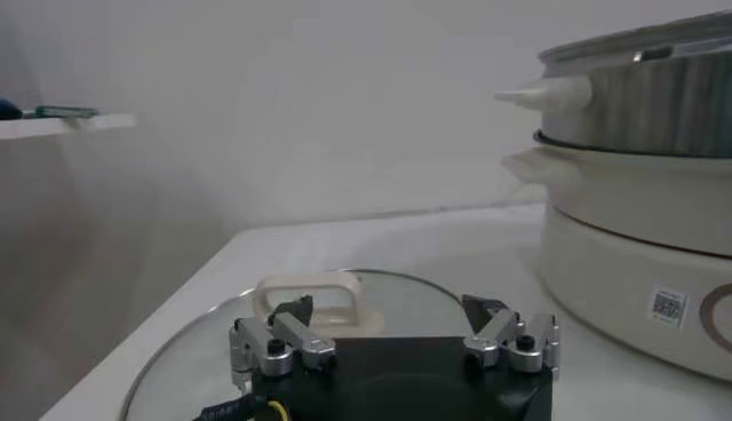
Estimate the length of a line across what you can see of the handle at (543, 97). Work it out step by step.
Real size ≈ 2.4 cm
Opposite edges: (542, 79), (544, 111)
Apparent size = √((544 - 542)² + (111 - 79)²) = 32 px
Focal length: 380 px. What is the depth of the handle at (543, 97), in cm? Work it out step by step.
Distance = focal length · real size / apparent size = 380 · 2.4 / 32 = 28.5 cm
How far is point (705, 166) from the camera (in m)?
0.205
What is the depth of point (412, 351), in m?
0.157
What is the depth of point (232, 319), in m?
0.376
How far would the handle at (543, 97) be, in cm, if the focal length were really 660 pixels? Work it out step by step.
Distance = focal length · real size / apparent size = 660 · 2.4 / 32 = 49.5 cm
